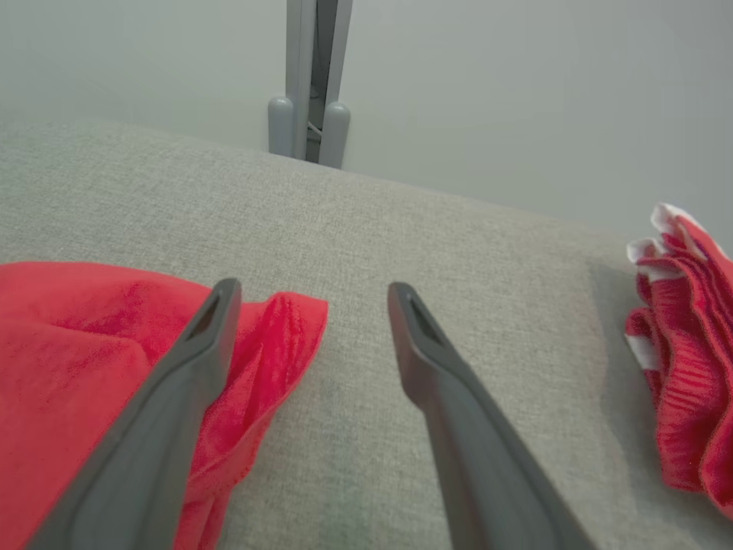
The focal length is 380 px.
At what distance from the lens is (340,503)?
0.444ft

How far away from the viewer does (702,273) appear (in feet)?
0.591

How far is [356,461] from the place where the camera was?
14.6 centimetres

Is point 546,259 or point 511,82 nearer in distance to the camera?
point 546,259

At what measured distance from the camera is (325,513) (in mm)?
133

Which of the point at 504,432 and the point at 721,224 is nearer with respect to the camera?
the point at 504,432

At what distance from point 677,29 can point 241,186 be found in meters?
0.513

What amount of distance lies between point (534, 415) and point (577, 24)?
46.5 cm

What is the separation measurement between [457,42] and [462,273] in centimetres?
37.7

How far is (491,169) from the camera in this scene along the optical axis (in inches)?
23.58

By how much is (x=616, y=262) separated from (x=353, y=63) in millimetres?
404

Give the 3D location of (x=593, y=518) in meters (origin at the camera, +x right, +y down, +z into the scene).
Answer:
(0.088, 0.095, 0.154)

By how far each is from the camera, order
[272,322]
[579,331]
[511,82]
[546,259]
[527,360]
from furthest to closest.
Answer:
[511,82], [546,259], [579,331], [527,360], [272,322]

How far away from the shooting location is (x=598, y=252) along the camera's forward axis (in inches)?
10.61

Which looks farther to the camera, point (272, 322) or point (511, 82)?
point (511, 82)

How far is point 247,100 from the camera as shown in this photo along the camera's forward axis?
53.7 centimetres

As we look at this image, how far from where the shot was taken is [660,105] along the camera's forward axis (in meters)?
0.499

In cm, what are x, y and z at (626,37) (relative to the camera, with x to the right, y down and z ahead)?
(29.3, -26.9, 44.5)

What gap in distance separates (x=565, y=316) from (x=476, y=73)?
0.394 meters

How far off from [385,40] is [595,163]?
0.346 meters

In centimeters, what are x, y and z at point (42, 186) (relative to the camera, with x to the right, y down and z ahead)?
(-19.9, -5.5, 20.2)

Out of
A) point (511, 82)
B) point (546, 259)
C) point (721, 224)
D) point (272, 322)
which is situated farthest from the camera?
point (721, 224)

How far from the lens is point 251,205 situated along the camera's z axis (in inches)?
8.99
